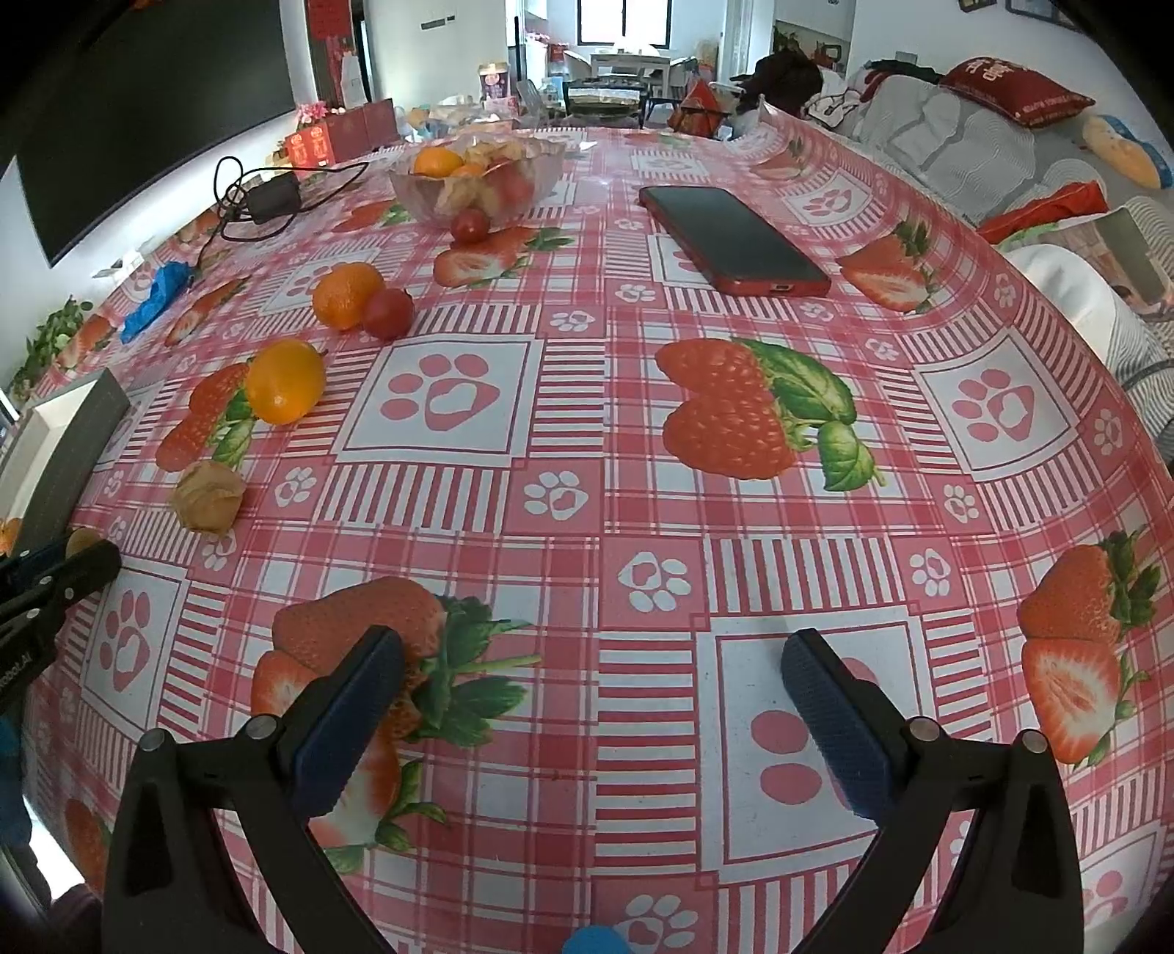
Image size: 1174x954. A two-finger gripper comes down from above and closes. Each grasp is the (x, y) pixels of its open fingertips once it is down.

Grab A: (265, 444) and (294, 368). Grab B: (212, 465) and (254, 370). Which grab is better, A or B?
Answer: A

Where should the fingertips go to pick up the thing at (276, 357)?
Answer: [[242, 439], [351, 360]]

